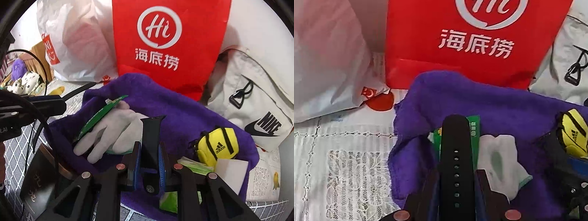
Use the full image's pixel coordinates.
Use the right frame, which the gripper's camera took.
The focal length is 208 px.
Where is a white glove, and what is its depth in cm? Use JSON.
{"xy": [503, 162], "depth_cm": 21.0}
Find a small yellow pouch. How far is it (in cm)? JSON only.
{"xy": [574, 133], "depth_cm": 29.9}
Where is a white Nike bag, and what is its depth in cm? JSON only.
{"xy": [587, 71], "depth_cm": 30.3}
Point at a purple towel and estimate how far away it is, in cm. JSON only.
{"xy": [509, 105], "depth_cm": 29.8}
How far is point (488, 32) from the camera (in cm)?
23.4
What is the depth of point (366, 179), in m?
0.20
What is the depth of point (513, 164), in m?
0.22
